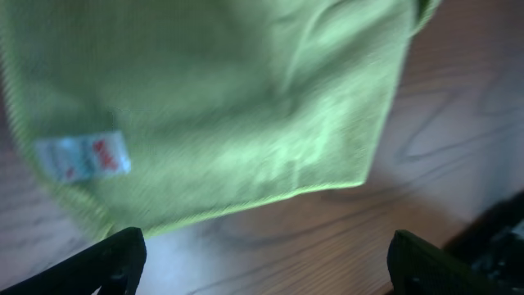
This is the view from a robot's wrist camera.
* **the small white tag at [79, 158] span across (millimetres):** 22
* **the cloth depth estimate (millimetres):** 169
* **est. distance the small white tag at [79, 158] to the cloth at [241, 86] (millimetres):** 98
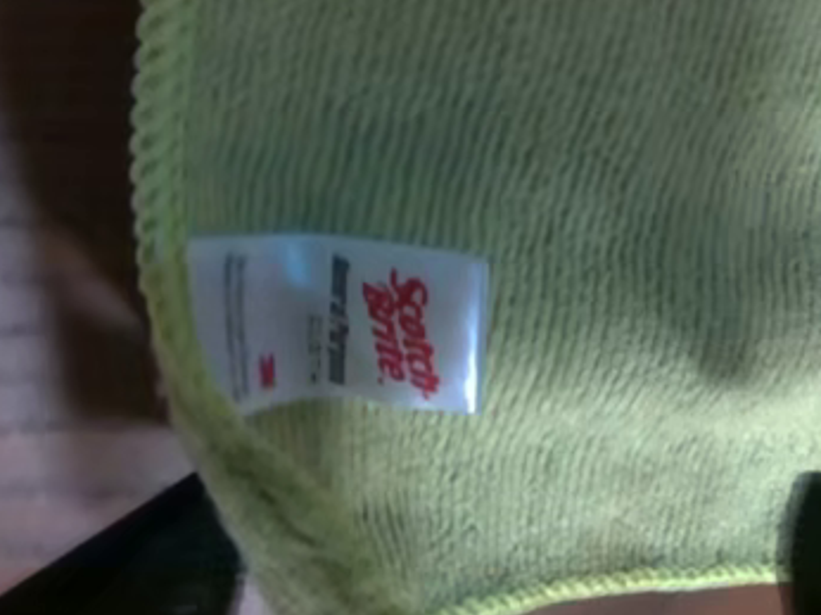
* **the white tag span across (millimetres):** 21
* **the white tag depth estimate (millimetres):** 98
* **est. distance the cloth at [793, 70] to the white tag at [335, 316] (millimetres):** 72
